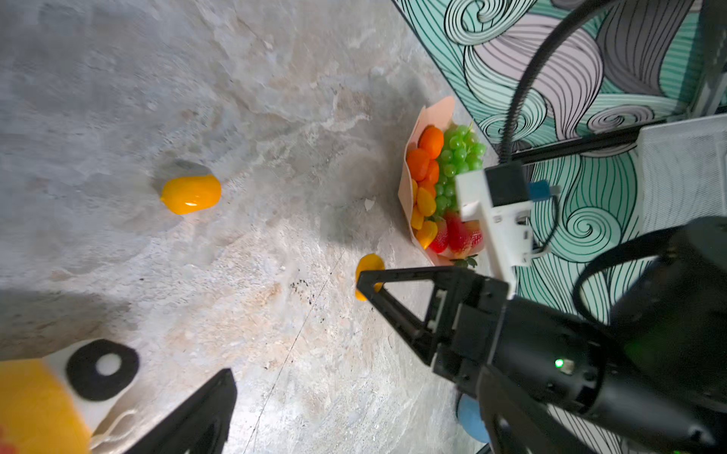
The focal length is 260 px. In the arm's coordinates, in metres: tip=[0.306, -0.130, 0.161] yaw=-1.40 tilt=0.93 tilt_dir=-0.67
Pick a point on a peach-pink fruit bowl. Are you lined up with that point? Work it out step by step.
Peach-pink fruit bowl: pixel (436, 110)
Spot straight below the gripper: (217, 317)
Gap right in the picture: about 0.259 m
Gap up in the picture: about 0.243 m
Picture right, in the arm's axes = (cos(yaw), sin(yaw)) = (cos(-1.40), sin(-1.40)) = (0.170, -0.985)
Picture up, in the arm's axes = (-sin(yaw), cos(yaw)) = (0.985, 0.170)
Move = gap right * picture right + gap up * picture up = 0.259 * (0.170, -0.985) + 0.243 * (0.985, 0.170) = (0.283, -0.214) m
Goal = tip + move = (0.306, -0.130) + (0.283, -0.214) = (0.589, -0.344) m
Distance to move = sqrt(0.283^2 + (-0.214)^2) = 0.355 m
Lined up (within 0.02 m)? 0.355 >= 0.02, so no
